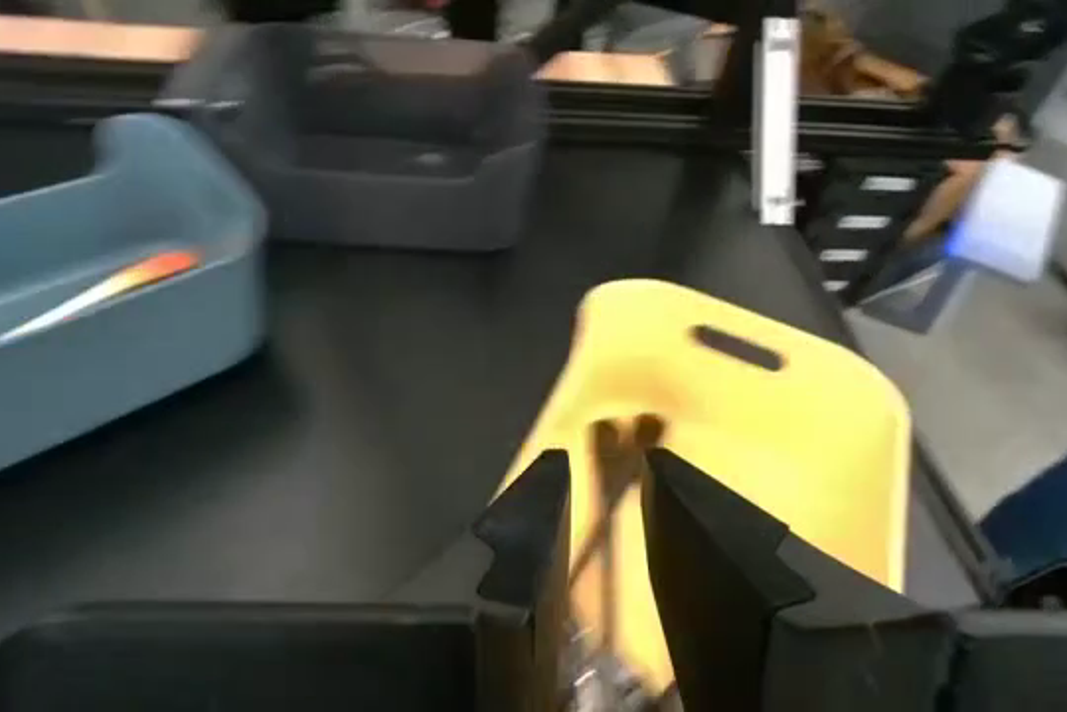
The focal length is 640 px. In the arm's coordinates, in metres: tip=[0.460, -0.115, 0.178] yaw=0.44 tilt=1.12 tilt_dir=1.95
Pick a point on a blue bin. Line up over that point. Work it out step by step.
Blue bin: pixel (4, 256)
Going straight down, the gripper lands: below the image
Gap right in the image ≈ -0.279 m
Gap up in the image ≈ 0.211 m
Image right, in the arm's axes = (cos(yaw), sin(yaw)) = (cos(0.44), sin(0.44)) = (0.905, 0.426)
Image up, in the arm's axes = (-sin(yaw), cos(yaw)) = (-0.426, 0.905)
Move = gap right × image right + gap up × image up = -0.279 × (0.905, 0.426) + 0.211 × (-0.426, 0.905) = (-0.342, 0.072) m
New position = tip + move = (0.460, -0.115) + (-0.342, 0.072) = (0.118, -0.043) m
Length of the move = √((-0.342)² + 0.072²) = 0.349 m
Lined up already (within 0.02 m)? 0.349 ≥ 0.02, so no
